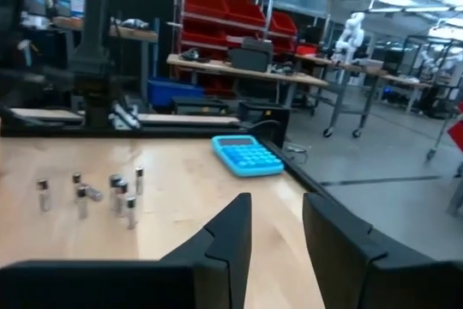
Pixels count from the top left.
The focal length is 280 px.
Prompt: What's the left-right separation from the fingertips to the small dark cylindrical battery at pixel (44, 192)? I need it in centimetres. Use a full sentence.
Response: The side-to-side move that centers the gripper on the small dark cylindrical battery at pixel (44, 192) is 27.0 centimeters to the left.

Prompt: How far ahead of the fingertips is the calculator at pixel (249, 160), measured along the gripper's pointing direction? I need it in centimetres. Use a full sentence.
Response: The fingertips would draw level with the calculator at pixel (249, 160) after a forward move of 41.1 centimeters.

Prompt: For the calculator at pixel (249, 160), what's the left/right correction for the gripper? I need it in centimetres. Use a full sentence.
Response: Centering the tool tip on the calculator at pixel (249, 160) calls for a sideways translation of 1.1 centimeters to the left.

Prompt: How far must the jaws travel forward to reach the level of the small dark cylindrical battery at pixel (44, 192)? I need it in centimetres. Use a full sentence.
Response: Depth-wise, along the approach, the small dark cylindrical battery at pixel (44, 192) lies in front of the fingers by 21.2 centimeters.

